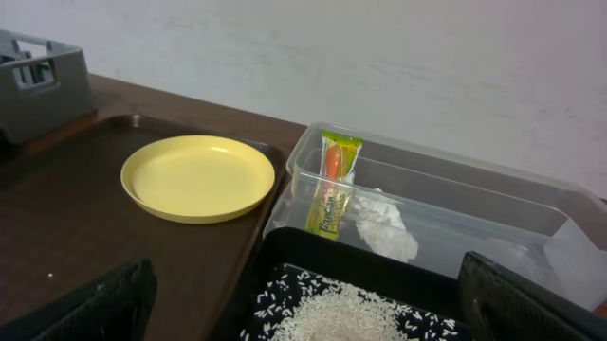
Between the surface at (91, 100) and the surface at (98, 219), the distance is 11.9 inches.
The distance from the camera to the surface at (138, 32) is 24.0 inches.
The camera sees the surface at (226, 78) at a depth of 24.0 inches.
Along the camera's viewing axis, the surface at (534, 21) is 18.0 inches out.
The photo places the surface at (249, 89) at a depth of 24.0 inches.
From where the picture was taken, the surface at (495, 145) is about 21.7 inches away.
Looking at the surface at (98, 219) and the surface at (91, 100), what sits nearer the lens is the surface at (98, 219).
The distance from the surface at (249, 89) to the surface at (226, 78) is 2.1 inches.
